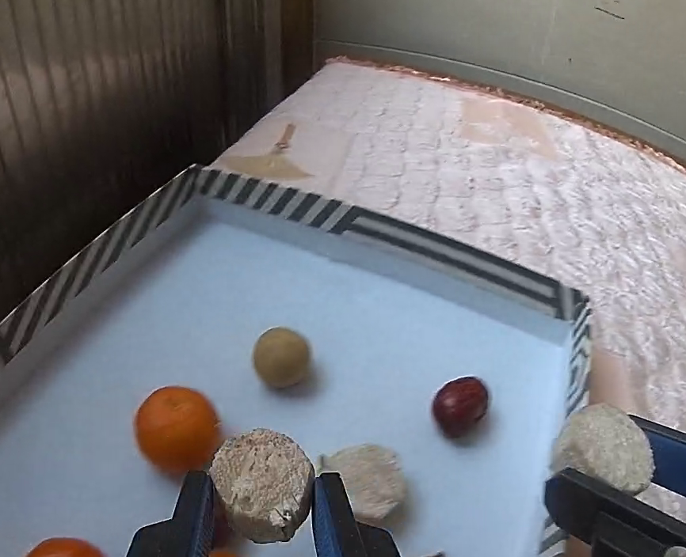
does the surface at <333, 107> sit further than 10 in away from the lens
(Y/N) Y
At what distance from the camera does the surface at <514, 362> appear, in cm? 22.7 cm
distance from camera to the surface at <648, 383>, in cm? 23.2 cm
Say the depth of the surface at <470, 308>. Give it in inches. 9.9 in
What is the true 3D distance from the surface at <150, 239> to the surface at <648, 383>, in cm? 28.6 cm
